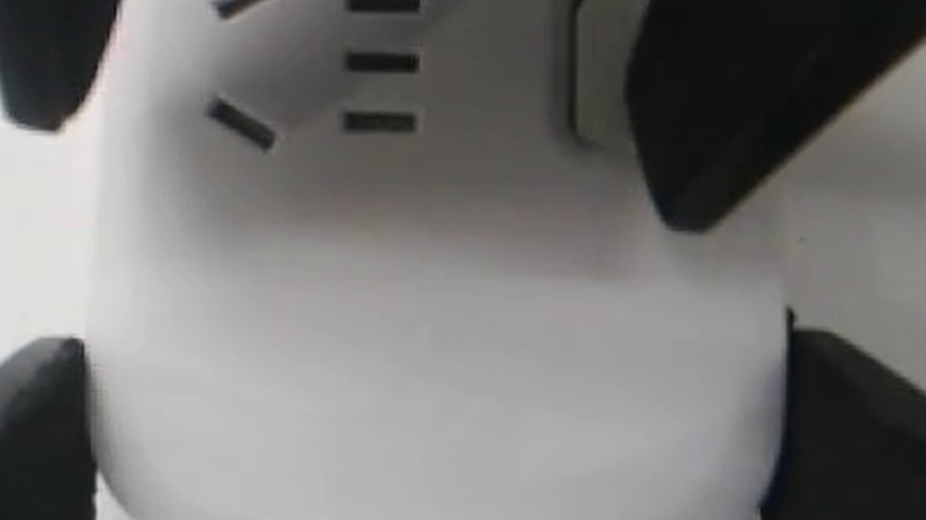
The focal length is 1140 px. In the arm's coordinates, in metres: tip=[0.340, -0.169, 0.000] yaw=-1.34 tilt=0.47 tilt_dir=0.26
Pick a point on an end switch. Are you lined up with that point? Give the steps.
End switch: pixel (593, 66)
Where the gripper would land: (438, 464)
Error right in the picture: about 0.016 m
Error up in the picture: about 0.040 m
Picture right, in the arm's axes = (cos(yaw), sin(yaw)) = (cos(-1.34), sin(-1.34)) = (0.229, -0.973)
Picture up, in the arm's axes = (-sin(yaw), cos(yaw)) = (0.973, 0.229)
Move = error right * picture right + error up * picture up = 0.016 * (0.229, -0.973) + 0.040 * (0.973, 0.229) = (0.043, -0.006) m
Target = tip + move = (0.340, -0.169) + (0.043, -0.006) = (0.383, -0.175) m
Length of the move = sqrt(0.043^2 + (-0.006)^2) = 0.043 m
Lined up (within 0.02 m)? 0.043 >= 0.02, so no
